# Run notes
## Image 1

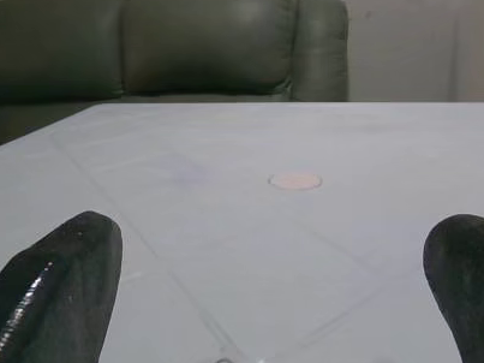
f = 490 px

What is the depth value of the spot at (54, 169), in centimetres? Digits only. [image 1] 49.9
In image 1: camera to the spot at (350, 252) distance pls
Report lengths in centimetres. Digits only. 31.5
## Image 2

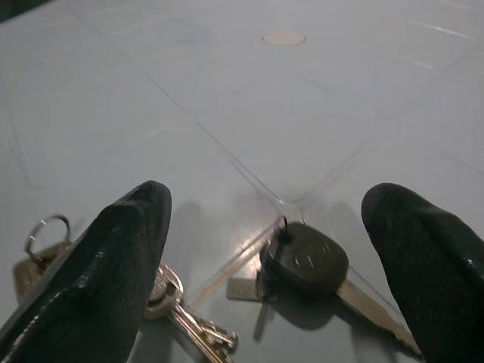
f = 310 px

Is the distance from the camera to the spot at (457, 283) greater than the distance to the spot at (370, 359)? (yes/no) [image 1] no
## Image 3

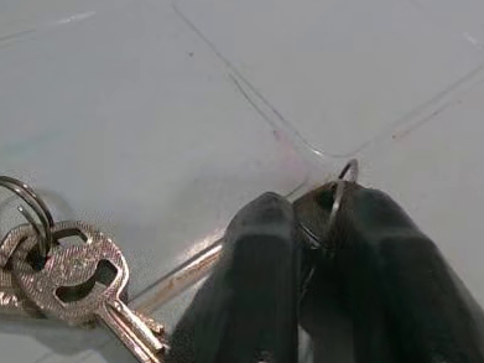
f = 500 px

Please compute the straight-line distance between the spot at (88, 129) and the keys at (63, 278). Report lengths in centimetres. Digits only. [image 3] 5.0
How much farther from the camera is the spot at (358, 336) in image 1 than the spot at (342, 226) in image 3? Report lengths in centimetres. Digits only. 13.7
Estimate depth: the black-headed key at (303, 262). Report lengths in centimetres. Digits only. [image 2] 11.6
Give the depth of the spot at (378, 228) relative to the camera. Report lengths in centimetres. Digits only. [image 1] 34.5
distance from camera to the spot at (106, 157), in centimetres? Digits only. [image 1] 54.1
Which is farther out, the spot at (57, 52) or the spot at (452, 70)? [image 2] spot at (57, 52)
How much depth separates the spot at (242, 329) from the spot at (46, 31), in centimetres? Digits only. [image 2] 25.7
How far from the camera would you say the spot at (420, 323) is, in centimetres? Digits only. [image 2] 7.3
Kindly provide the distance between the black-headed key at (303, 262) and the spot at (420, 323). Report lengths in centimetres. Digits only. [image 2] 4.7
